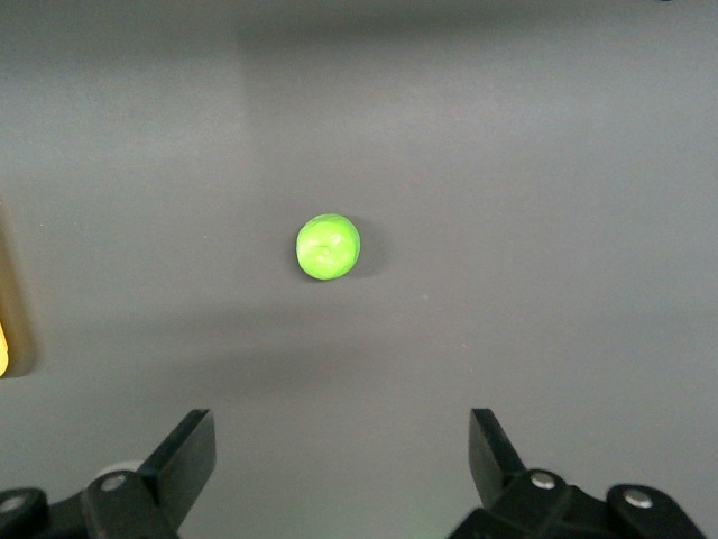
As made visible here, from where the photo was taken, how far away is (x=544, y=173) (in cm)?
53.7

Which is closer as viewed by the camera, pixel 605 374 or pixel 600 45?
pixel 600 45

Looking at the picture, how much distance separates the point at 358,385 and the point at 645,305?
1.312 feet

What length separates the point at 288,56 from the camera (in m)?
0.51

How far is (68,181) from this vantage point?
0.54 meters

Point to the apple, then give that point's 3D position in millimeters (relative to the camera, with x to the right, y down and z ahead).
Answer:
[327, 247], at (-39, -26, 486)

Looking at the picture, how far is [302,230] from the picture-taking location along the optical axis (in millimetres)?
503

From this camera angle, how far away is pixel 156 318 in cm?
57.4

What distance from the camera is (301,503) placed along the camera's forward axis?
2.088ft

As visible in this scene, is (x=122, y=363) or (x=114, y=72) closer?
(x=114, y=72)

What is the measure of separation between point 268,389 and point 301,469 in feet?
0.44

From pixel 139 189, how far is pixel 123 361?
9.23 inches

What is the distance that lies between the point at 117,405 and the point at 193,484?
56.4 cm

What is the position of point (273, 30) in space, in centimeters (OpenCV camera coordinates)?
(-10.3, -27.9, 50.1)

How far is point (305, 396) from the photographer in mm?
600

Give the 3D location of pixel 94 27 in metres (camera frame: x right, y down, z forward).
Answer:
(-0.310, -0.283, 0.499)

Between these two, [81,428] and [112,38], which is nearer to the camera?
[112,38]

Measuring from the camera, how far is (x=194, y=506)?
0.64 meters
